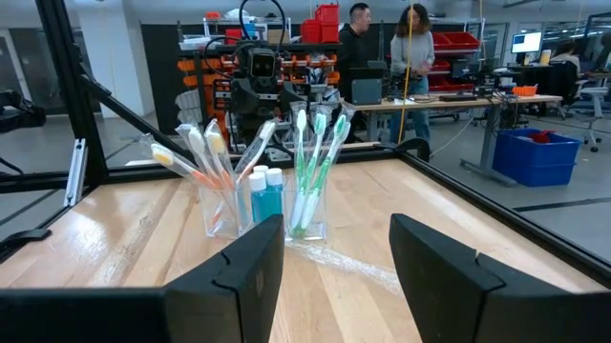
- gripper approach offset of the station @ <334, 272>: 21.0 centimeters
- Cam-frame fingertip up/down to face the station @ <334, 272>: down
